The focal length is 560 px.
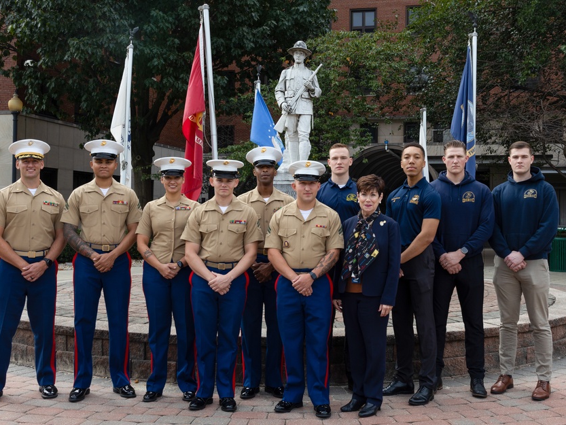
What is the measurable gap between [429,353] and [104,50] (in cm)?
1573

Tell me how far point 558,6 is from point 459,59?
342cm

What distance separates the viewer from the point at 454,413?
4.61m

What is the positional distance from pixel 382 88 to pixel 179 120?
13.2m

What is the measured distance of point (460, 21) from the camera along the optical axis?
19192 mm

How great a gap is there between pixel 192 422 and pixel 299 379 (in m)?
0.95

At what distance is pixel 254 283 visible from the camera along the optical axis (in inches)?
201

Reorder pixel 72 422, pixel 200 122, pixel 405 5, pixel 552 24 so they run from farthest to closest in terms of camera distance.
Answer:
pixel 405 5
pixel 552 24
pixel 200 122
pixel 72 422

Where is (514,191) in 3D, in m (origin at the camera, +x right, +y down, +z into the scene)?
(2.16, -0.20, 5.30)

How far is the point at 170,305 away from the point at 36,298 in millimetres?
1218

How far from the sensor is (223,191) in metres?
4.93

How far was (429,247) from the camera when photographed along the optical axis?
499cm

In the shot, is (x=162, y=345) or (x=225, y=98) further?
(x=225, y=98)

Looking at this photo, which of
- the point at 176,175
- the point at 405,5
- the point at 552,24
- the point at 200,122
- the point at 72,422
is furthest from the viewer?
the point at 405,5

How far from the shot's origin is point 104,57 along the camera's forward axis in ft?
55.8

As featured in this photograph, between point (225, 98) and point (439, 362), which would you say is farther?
point (225, 98)

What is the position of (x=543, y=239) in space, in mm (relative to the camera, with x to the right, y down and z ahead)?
(2319, 242, 5047)

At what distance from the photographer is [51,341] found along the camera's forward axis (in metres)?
5.04

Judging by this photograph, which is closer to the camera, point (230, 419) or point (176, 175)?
point (230, 419)

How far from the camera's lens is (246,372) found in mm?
5135

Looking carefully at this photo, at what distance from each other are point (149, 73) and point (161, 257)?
14462 millimetres

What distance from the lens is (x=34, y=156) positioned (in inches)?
199

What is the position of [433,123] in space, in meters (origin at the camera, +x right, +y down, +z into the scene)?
(5.91, -3.51, 22.19)
